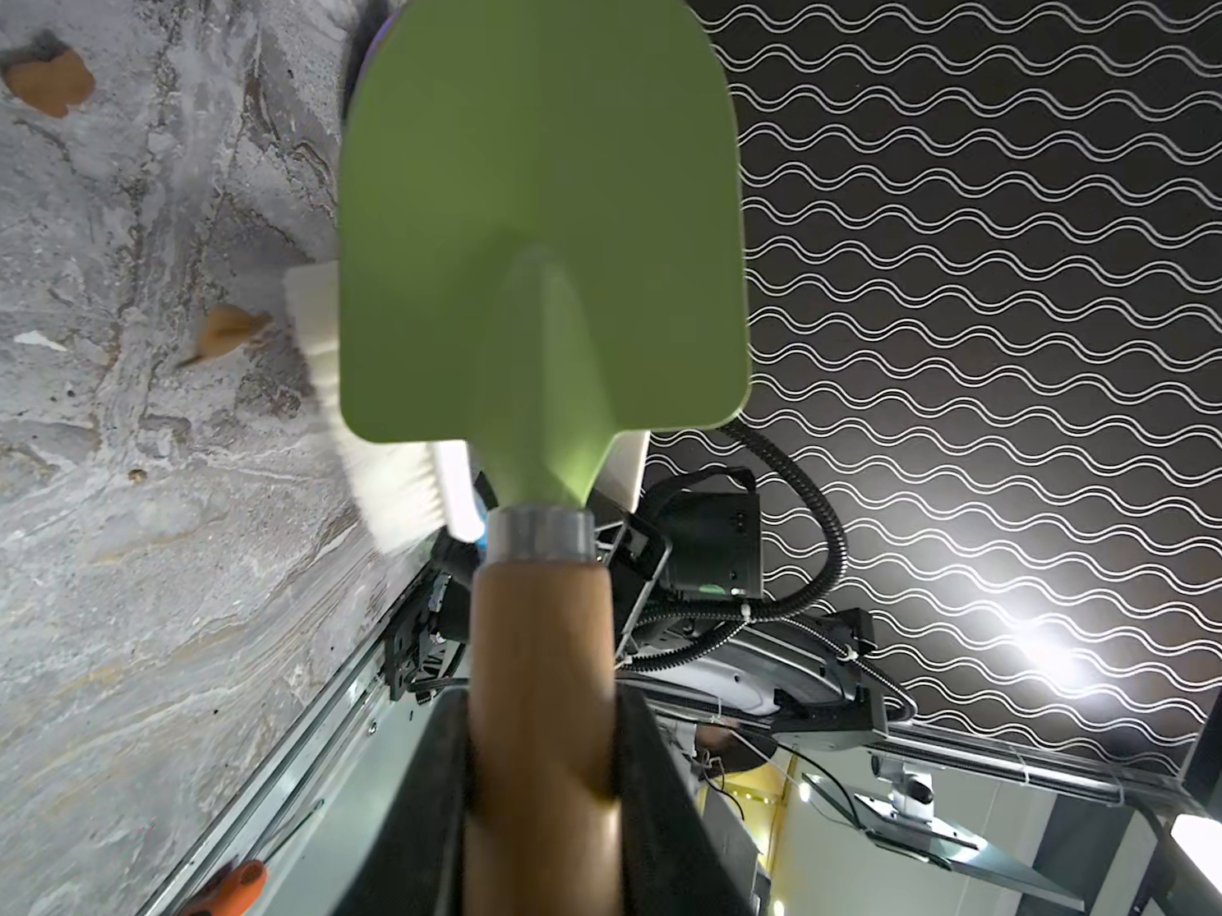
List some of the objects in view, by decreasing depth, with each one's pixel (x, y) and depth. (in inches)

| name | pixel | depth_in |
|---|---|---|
| brown clay piece | [225, 328] | 10.1 |
| brown clay piece | [63, 81] | 7.0 |

